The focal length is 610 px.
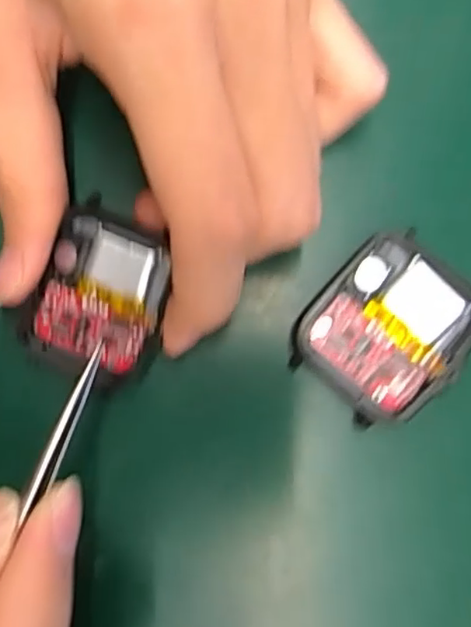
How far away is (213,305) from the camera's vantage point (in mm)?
144

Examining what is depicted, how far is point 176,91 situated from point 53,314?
7.8 centimetres

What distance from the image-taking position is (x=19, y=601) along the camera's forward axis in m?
0.117

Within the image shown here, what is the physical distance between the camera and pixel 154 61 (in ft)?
0.361

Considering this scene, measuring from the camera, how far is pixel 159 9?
105 mm

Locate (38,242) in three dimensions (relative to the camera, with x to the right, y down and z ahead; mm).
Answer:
(-51, -20, 152)

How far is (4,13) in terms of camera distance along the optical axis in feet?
0.432

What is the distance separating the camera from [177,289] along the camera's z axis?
14.0 cm

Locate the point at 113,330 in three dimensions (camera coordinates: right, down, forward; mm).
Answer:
(-33, 3, 164)

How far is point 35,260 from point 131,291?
0.026 metres

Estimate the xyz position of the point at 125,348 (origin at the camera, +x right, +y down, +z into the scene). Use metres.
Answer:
(-0.030, 0.007, 0.164)

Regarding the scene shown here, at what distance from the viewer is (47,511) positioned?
0.422 ft

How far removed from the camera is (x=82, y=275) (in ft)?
0.537

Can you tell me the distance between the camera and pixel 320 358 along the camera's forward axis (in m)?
0.166
